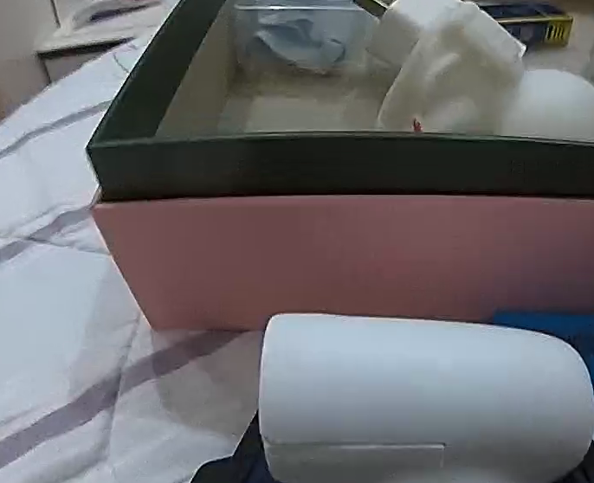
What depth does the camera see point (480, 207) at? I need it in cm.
10.0cm.
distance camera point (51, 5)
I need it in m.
0.982m.
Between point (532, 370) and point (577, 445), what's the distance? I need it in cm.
1.6cm.
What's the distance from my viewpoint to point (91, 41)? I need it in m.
0.936m.
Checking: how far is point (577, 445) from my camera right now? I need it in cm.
7.1cm.
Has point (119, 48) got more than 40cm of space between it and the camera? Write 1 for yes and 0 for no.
0
